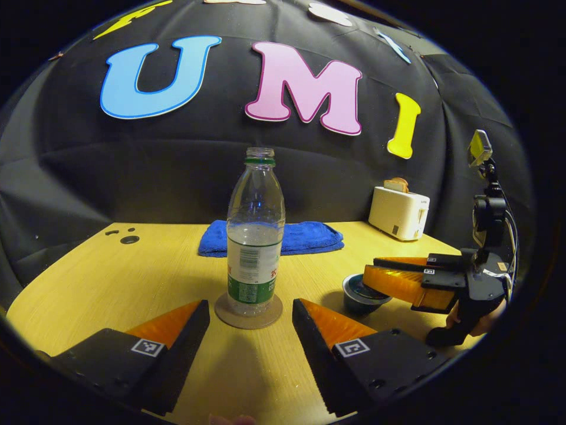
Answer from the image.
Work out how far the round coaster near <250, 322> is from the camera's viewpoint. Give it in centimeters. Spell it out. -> twenty centimetres
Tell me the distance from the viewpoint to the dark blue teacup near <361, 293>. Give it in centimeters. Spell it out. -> twenty-two centimetres
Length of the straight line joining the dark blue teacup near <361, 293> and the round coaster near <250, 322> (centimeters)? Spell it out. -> fifteen centimetres
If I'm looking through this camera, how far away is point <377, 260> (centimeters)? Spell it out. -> twenty-five centimetres
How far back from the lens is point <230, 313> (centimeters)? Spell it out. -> twenty-one centimetres
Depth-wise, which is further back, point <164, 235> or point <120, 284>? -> point <164, 235>
